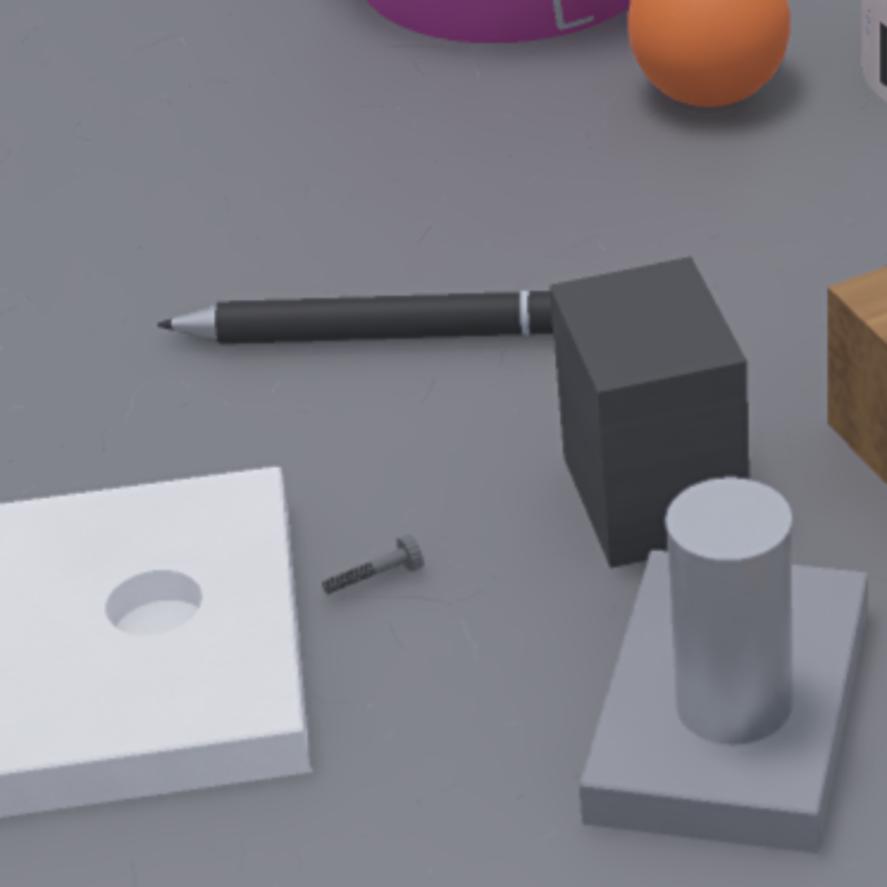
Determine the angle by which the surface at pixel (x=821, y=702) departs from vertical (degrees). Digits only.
90

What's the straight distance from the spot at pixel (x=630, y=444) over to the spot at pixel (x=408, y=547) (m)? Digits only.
0.050

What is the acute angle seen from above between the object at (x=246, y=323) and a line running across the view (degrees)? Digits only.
4

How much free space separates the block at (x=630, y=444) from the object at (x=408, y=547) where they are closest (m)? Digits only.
0.035

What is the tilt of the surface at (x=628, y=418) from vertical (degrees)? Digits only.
0

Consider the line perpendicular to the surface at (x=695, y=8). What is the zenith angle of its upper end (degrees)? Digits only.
50

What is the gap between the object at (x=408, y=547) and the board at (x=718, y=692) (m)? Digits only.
0.045

